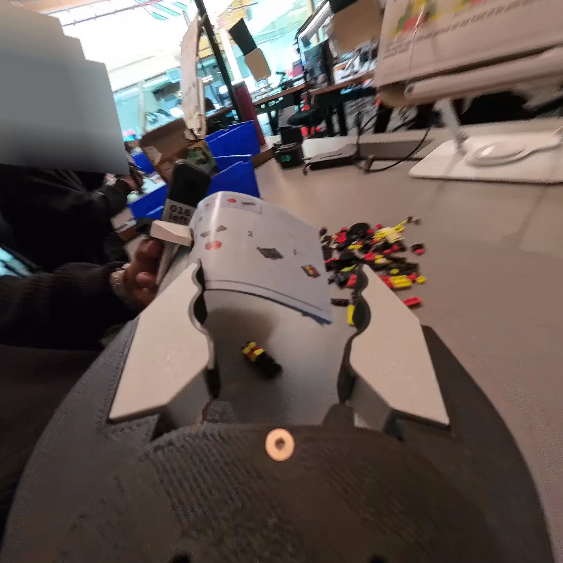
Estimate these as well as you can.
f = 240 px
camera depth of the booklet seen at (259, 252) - 17.4 centimetres
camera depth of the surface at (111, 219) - 89.7 centimetres
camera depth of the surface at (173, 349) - 7.6 centimetres
